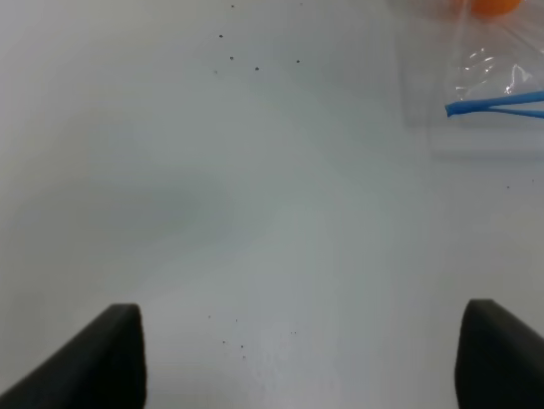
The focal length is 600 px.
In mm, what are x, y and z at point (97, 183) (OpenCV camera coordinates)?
(-126, -16, 441)

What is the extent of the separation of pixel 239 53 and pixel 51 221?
0.643 feet

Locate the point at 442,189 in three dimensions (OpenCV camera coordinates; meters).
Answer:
(0.127, -0.011, 0.446)

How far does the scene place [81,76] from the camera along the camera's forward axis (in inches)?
18.76

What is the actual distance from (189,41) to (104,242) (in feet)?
0.596

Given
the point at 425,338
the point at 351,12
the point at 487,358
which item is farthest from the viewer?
the point at 351,12

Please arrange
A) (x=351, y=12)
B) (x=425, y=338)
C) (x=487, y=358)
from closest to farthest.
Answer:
(x=487, y=358) → (x=425, y=338) → (x=351, y=12)

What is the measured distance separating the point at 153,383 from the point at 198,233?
0.344ft

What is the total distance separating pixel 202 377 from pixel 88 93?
0.773ft

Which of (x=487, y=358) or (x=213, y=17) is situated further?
(x=213, y=17)

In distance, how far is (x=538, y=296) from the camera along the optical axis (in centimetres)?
40.4

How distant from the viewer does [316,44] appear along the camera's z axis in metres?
0.497

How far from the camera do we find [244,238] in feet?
1.397

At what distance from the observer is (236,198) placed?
439mm

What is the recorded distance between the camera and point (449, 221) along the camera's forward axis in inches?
17.08

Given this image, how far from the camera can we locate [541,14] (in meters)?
0.518

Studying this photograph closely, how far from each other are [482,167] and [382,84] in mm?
103

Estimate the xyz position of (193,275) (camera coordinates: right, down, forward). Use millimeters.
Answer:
(-53, 48, 413)

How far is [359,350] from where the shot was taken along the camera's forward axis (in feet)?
1.262

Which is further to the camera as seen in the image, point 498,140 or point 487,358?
point 498,140

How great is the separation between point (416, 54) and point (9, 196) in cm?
33.3

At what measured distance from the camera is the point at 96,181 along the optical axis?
44.1 cm
